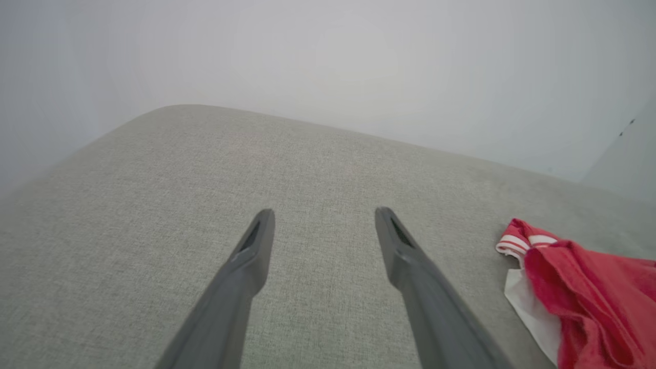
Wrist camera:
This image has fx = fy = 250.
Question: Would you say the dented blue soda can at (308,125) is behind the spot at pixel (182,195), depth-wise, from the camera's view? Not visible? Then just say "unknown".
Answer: unknown

